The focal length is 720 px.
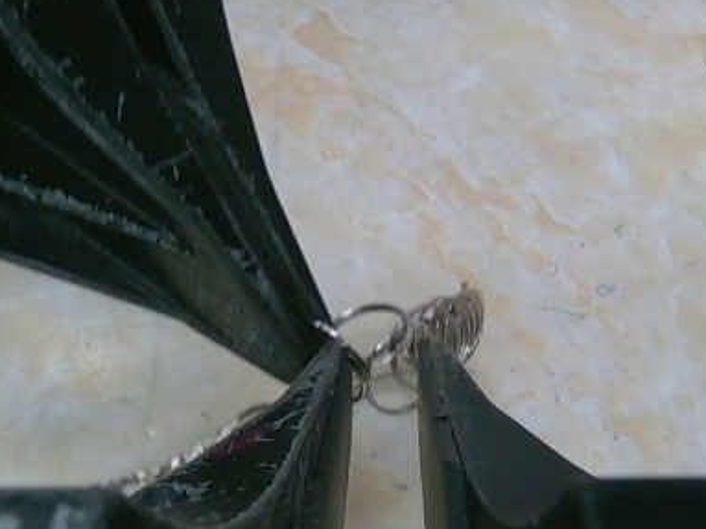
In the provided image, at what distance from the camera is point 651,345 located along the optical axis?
302 millimetres

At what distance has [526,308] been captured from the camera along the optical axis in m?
0.302

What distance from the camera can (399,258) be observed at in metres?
0.305

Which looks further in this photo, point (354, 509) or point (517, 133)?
point (517, 133)

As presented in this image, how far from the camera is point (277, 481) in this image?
7.8cm

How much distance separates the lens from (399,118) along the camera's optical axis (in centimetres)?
34.9

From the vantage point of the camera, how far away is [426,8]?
40.0cm

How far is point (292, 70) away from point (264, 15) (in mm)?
41

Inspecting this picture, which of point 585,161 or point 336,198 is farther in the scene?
point 585,161

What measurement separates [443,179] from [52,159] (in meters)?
0.223

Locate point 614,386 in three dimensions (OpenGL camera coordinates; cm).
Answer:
(10.7, -5.0, -28.8)

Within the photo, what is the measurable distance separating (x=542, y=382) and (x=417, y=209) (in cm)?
9.3

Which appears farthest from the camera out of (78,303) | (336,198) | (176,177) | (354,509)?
(336,198)

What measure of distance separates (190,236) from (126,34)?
0.034 m

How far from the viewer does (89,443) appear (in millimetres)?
244

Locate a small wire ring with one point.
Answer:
(371, 325)

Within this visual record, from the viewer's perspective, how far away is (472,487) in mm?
76

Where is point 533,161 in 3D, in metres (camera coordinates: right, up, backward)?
(0.089, 0.051, -0.350)
